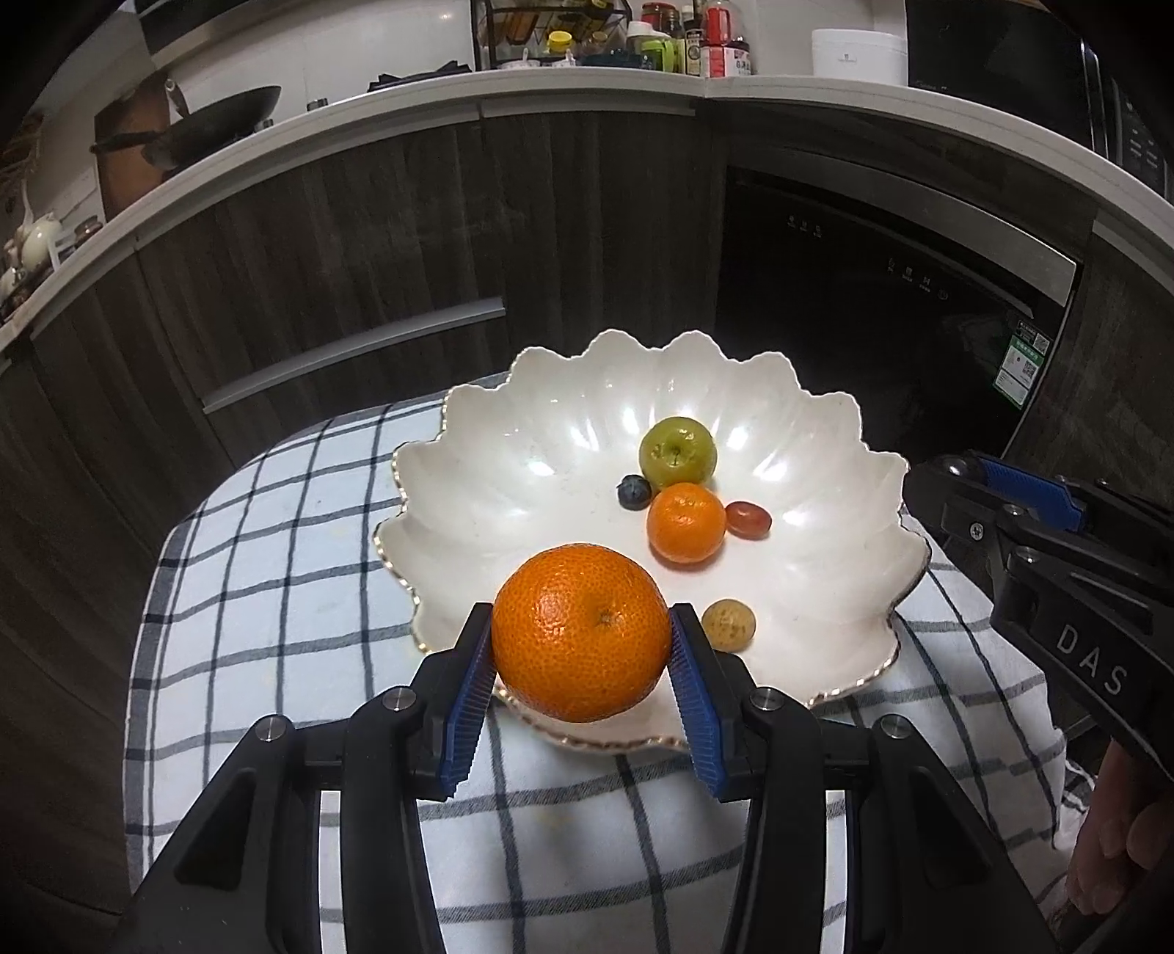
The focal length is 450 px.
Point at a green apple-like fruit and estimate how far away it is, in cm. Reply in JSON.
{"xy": [679, 452], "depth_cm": 25.7}
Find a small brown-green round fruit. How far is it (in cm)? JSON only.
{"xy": [727, 621], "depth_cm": 19.8}
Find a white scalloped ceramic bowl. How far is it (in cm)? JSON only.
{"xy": [523, 468], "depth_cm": 30.0}
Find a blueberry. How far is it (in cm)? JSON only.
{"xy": [633, 492], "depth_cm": 27.4}
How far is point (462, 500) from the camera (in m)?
0.265
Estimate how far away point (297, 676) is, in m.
0.210
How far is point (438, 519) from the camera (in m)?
0.241
